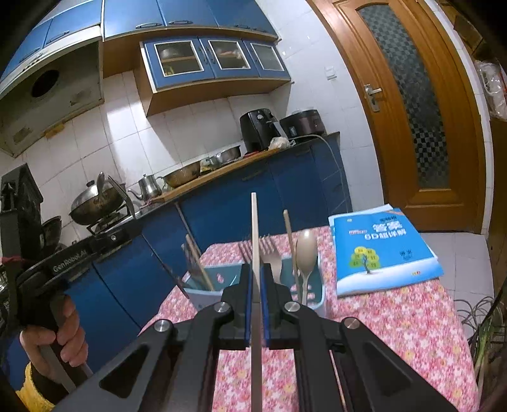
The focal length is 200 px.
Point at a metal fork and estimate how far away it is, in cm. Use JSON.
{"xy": [270, 255], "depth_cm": 24.5}
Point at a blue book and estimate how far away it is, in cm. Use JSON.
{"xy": [381, 252], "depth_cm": 30.8}
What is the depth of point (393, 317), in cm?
19.6
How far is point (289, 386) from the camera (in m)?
0.17
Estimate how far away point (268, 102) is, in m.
1.52
